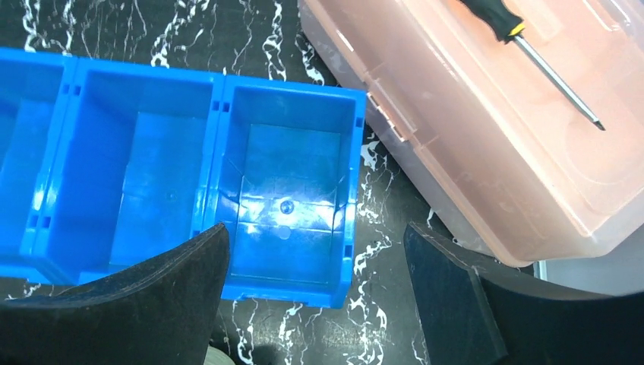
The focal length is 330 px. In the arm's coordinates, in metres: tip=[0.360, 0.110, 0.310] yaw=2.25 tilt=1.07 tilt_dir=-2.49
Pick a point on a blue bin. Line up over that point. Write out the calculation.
Blue bin: pixel (282, 193)
Going straight down, the gripper lands at: (302, 241)
Error right in the picture ≈ -0.026 m
Error up in the picture ≈ 0.063 m
Picture right, in the arm's axes = (cos(yaw), sin(yaw)) = (cos(2.25), sin(2.25)) = (-0.628, 0.778)
Picture up, in the arm's axes = (-sin(yaw), cos(yaw)) = (-0.778, -0.628)
Move = error right · picture right + error up · picture up = -0.026 · (-0.628, 0.778) + 0.063 · (-0.778, -0.628) = (-0.033, -0.060) m
Goal = tip + move = (0.360, 0.110) + (-0.033, -0.060) = (0.327, 0.050) m
Distance to move = √((-0.033)² + (-0.060)²) = 0.068 m
Lined up already (within 0.02 m)? 0.068 ≥ 0.02, so no
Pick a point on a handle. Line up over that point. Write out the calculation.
Handle: pixel (497, 19)
Going straight down, the gripper lands at: (302, 241)
Error right in the picture ≈ 0.153 m
Error up in the picture ≈ 0.166 m
Picture right, in the arm's axes = (cos(yaw), sin(yaw)) = (cos(2.25), sin(2.25)) = (-0.628, 0.778)
Picture up, in the arm's axes = (-sin(yaw), cos(yaw)) = (-0.778, -0.628)
Move = error right · picture right + error up · picture up = 0.153 · (-0.628, 0.778) + 0.166 · (-0.778, -0.628) = (-0.225, 0.015) m
Goal = tip + move = (0.360, 0.110) + (-0.225, 0.015) = (0.135, 0.125) m
Distance to move = √((-0.225)² + 0.015²) = 0.225 m
Lined up already (within 0.02 m)? 0.225 ≥ 0.02, so no
